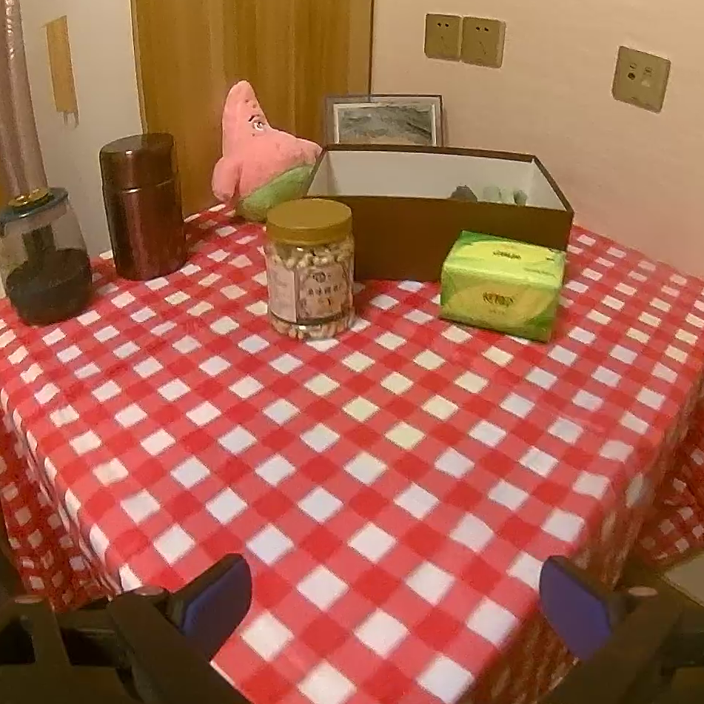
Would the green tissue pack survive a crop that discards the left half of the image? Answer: yes
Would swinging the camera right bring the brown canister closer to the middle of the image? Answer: no
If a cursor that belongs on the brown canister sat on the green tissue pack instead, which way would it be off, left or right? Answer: right
